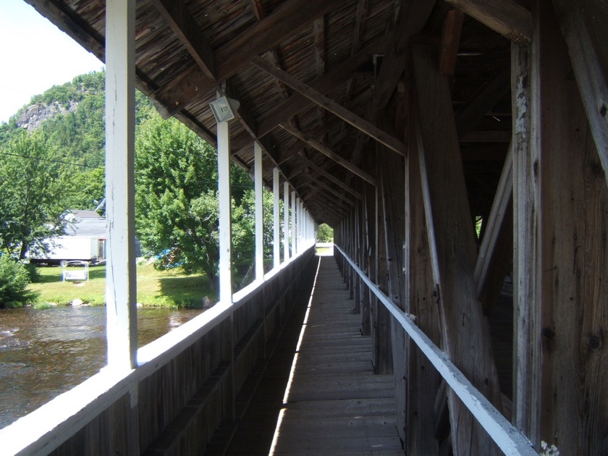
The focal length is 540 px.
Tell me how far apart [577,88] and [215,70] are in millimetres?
2560

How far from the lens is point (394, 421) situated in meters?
4.38

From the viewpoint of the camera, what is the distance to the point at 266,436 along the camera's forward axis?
162 inches

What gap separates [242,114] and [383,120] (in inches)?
51.6

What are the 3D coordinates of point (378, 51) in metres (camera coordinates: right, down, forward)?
(0.64, -1.51, 4.64)

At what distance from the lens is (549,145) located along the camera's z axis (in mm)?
1459

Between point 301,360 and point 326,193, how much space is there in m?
9.87

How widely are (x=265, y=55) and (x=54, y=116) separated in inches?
1656

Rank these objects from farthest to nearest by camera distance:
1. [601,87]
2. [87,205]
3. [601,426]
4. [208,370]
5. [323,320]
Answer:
[87,205] → [323,320] → [208,370] → [601,426] → [601,87]

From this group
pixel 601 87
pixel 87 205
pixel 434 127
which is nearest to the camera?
pixel 601 87

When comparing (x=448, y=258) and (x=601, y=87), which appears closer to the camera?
(x=601, y=87)

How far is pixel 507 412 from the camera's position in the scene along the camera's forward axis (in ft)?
8.30

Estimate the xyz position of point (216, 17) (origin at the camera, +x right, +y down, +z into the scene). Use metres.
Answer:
(-0.53, -1.26, 3.26)

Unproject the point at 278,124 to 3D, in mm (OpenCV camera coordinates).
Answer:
(-272, -1094, 5750)

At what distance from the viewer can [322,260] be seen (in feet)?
112

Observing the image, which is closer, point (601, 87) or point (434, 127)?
point (601, 87)

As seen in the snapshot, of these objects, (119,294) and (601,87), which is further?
(119,294)

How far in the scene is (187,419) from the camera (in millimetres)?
3006

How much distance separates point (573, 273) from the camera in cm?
145

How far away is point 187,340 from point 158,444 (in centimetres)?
62

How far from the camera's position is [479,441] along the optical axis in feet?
7.70

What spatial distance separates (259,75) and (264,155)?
2939 millimetres

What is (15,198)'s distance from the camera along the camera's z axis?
3114 cm
